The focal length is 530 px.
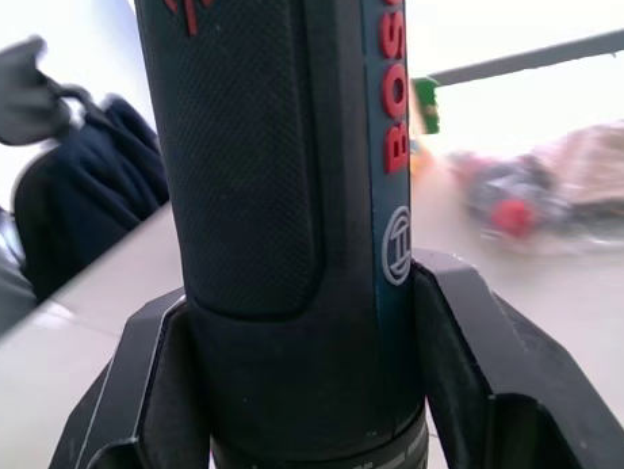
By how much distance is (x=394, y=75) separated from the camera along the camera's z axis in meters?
0.068

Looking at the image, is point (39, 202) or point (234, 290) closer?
point (234, 290)

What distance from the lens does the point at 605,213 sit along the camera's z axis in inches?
17.10

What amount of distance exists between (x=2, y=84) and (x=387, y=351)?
0.996 metres

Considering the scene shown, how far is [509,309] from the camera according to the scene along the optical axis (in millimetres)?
75

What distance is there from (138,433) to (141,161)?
947mm

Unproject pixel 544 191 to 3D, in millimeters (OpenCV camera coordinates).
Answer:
(193, -35, 460)

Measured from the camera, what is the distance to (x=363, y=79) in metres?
0.065

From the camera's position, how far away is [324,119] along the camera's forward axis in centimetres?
6.3

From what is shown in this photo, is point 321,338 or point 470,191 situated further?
point 470,191

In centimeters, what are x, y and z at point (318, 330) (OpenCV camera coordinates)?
(0.1, 1.3, 7.2)

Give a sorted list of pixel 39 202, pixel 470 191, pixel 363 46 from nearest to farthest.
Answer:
pixel 363 46 → pixel 470 191 → pixel 39 202

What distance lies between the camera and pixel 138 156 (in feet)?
3.095

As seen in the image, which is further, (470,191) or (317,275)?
(470,191)

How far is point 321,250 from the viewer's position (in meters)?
0.068

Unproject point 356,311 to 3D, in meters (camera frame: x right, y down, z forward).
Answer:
(0.006, 0.010, 0.072)

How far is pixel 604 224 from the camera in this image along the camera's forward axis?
0.428 m

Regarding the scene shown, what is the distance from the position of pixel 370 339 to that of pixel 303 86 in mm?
35

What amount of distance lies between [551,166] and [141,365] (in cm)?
48.2

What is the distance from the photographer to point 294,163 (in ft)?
0.211

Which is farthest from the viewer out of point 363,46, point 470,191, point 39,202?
point 39,202

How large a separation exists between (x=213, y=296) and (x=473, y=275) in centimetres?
3.7
